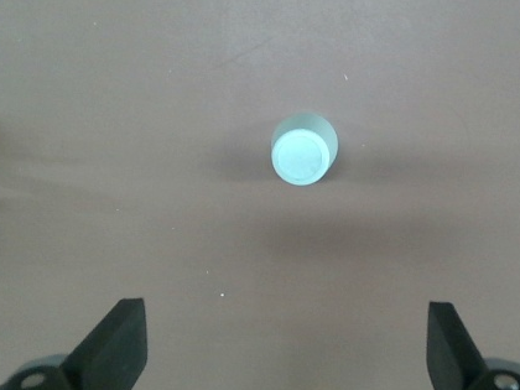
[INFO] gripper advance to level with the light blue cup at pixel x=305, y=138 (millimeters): 299
